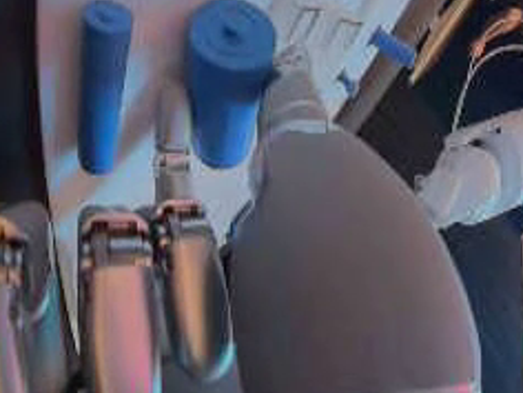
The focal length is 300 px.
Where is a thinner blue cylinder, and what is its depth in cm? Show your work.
Pixel: (103, 85)
Endpoints: (99, 174), (107, 1)
Span in pixels = √((107 − 99)² + (174 − 1)²) = 173 px
True span ≈ 4.8 cm
Depth = focal length × true span ÷ span in pixels = 300 × 4.8 ÷ 173 = 8.3 cm
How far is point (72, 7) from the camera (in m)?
0.07
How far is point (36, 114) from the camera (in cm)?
8.9
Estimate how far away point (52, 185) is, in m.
0.11
